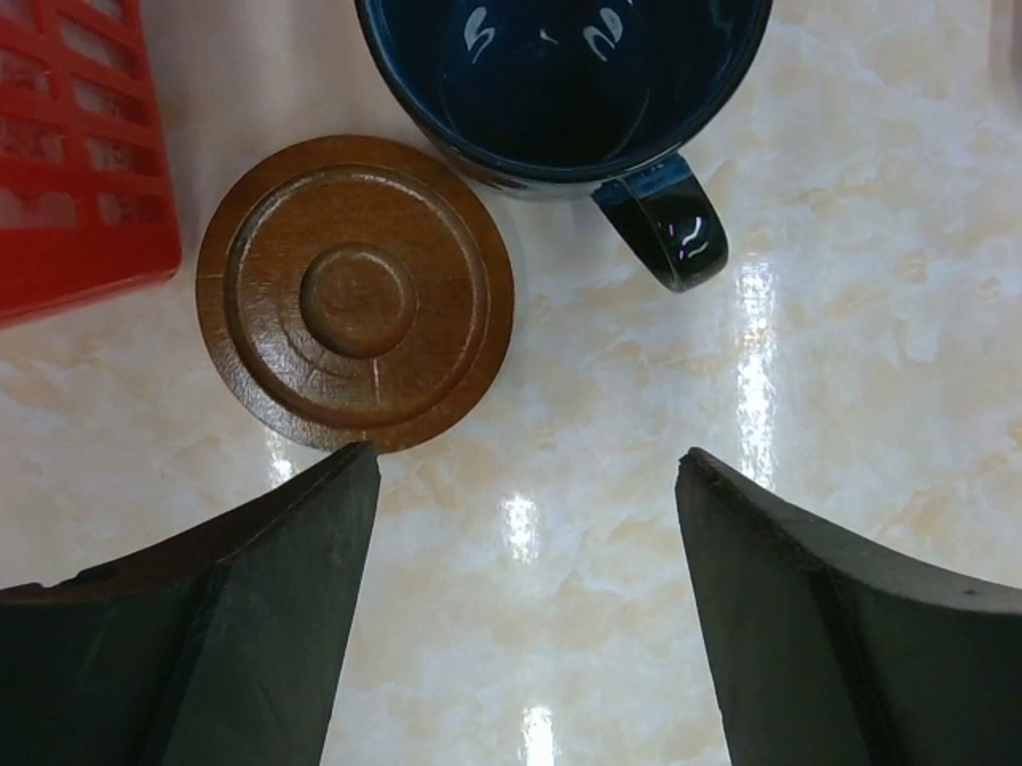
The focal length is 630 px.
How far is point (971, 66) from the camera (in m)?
0.213
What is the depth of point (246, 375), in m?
0.219
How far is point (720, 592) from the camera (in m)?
0.114
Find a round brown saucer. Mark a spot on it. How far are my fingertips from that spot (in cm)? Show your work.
Where the fingertips would meet: at (523, 464), depth ≈ 14.9 cm
Round brown saucer: at (356, 286), depth ≈ 21.8 cm
Forward = object depth - fingertip depth = 21.8 - 14.9 = 6.9 cm
Right of the fingertips ≈ -5.8 cm
Down from the fingertips ≈ -5.3 cm
Straight-line distance = √(forward² + right² + down²) = √(6.9² + (-5.8)² + (-5.3)²) = 10.5 cm
